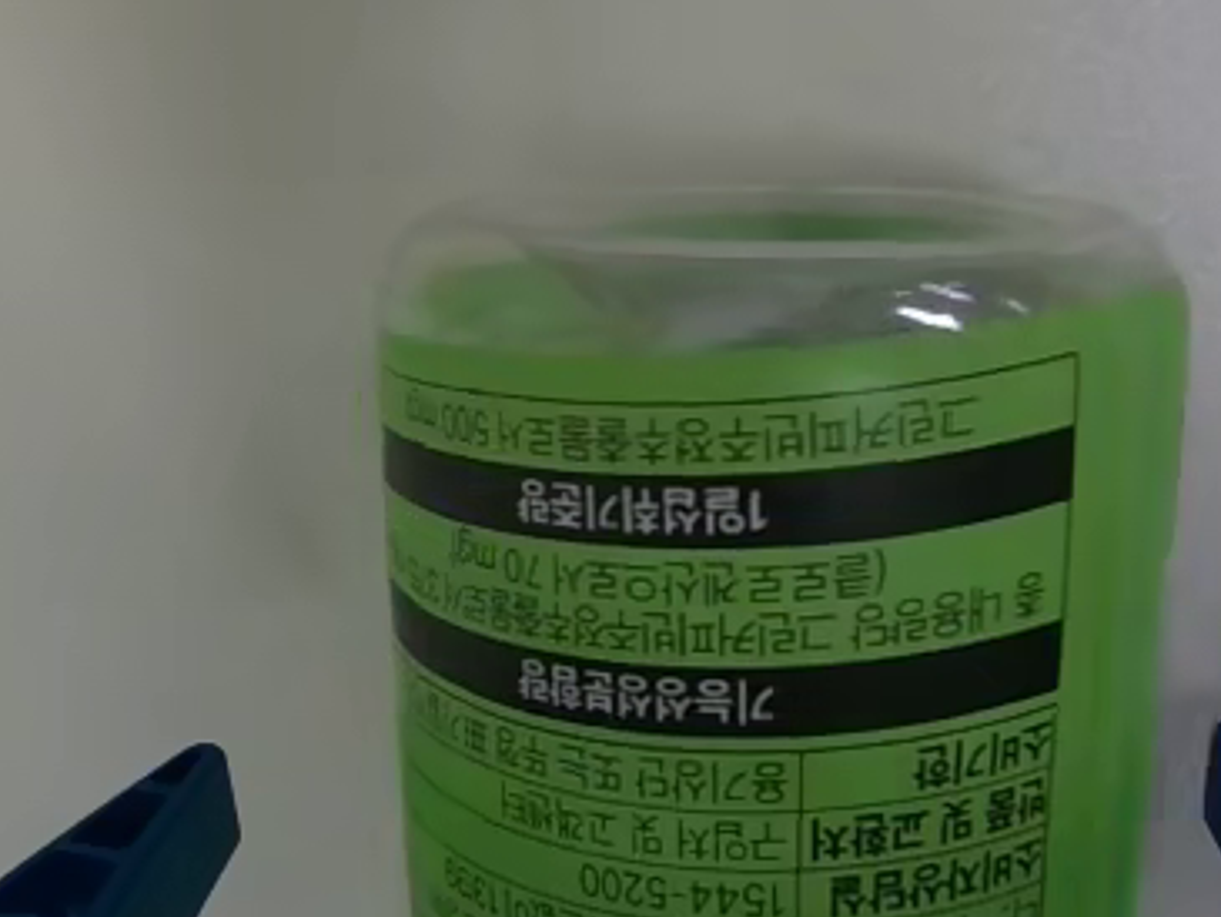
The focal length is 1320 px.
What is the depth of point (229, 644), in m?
0.156
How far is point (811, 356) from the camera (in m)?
0.078
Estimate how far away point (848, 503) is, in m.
0.079
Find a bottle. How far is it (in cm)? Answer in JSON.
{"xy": [771, 794], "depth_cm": 8.4}
